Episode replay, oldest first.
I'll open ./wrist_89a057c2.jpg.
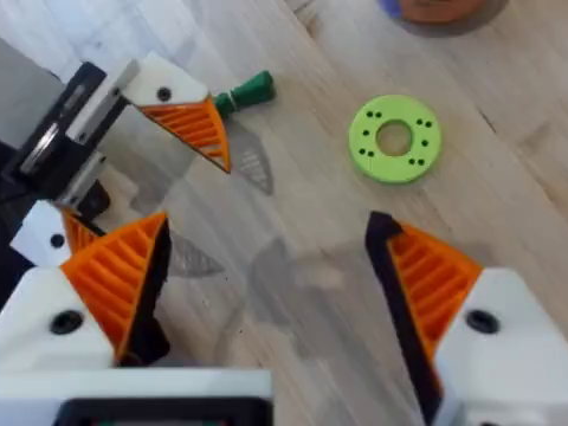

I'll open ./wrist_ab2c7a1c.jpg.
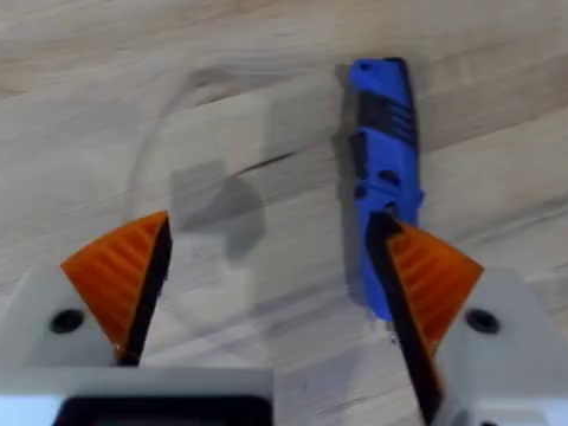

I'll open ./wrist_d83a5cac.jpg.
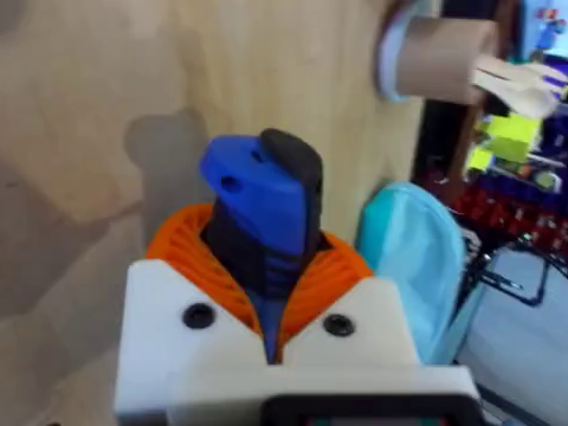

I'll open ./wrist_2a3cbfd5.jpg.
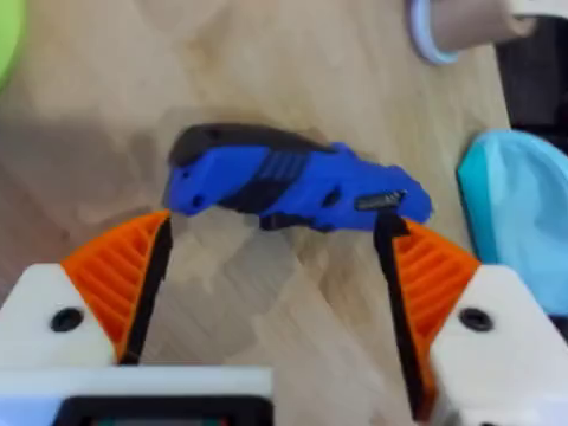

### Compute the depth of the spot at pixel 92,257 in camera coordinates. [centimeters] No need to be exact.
15

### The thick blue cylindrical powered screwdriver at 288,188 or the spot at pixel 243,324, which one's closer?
thick blue cylindrical powered screwdriver at 288,188

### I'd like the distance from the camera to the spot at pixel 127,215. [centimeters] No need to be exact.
21

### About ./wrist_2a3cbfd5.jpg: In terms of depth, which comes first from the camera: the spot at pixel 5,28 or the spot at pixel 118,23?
spot at pixel 5,28

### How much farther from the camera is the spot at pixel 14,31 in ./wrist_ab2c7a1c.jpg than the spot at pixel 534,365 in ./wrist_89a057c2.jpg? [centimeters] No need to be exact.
20

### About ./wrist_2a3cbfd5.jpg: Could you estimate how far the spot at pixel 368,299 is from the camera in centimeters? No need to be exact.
35

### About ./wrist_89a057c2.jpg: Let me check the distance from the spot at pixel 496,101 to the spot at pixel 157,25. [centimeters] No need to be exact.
37

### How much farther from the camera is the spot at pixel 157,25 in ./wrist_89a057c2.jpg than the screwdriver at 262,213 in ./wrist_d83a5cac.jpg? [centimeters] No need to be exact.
33

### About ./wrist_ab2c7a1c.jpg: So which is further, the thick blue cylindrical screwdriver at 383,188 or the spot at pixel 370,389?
spot at pixel 370,389

